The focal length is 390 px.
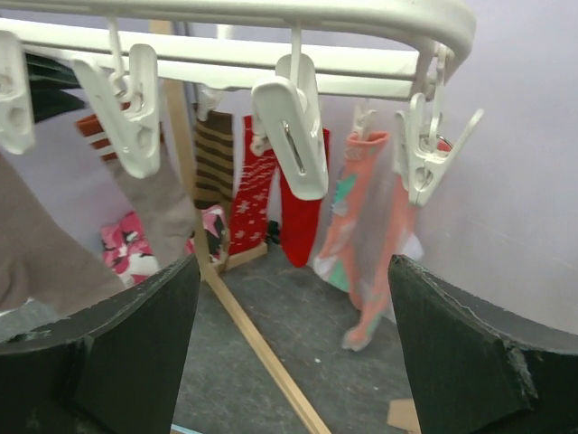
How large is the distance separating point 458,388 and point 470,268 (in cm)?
53.1

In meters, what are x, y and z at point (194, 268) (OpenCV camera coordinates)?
(-0.035, 0.019, 0.144)

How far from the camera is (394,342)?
0.650m

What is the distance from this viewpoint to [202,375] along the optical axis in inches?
23.79

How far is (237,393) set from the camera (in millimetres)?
580

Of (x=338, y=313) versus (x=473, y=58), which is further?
(x=338, y=313)

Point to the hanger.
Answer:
[277, 11]

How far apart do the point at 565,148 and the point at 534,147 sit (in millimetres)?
31

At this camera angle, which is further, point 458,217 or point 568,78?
point 458,217

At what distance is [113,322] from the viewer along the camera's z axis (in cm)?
8.4

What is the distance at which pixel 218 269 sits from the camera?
76.7 centimetres

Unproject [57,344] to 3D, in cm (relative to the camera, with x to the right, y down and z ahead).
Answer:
(-4.0, 2.2, 6.8)

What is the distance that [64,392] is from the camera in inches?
2.54

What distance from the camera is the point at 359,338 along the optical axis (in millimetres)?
625

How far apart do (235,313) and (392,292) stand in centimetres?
55.2

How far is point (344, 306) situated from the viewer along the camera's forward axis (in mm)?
713

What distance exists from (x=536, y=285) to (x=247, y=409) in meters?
0.432

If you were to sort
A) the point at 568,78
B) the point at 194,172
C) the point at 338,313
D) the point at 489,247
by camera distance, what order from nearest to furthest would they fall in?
the point at 568,78 → the point at 489,247 → the point at 194,172 → the point at 338,313
